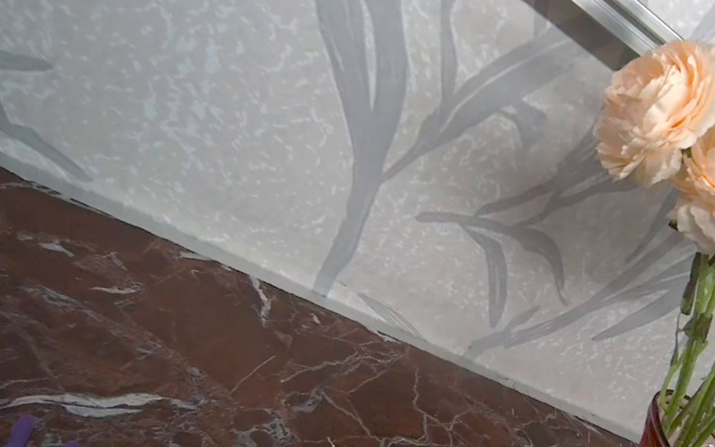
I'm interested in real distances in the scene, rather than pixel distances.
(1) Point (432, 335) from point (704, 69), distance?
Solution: 18 inches
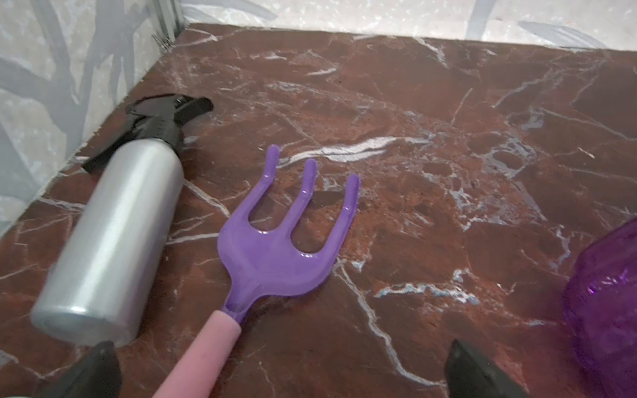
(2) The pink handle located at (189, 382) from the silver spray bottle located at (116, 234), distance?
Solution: 3 inches
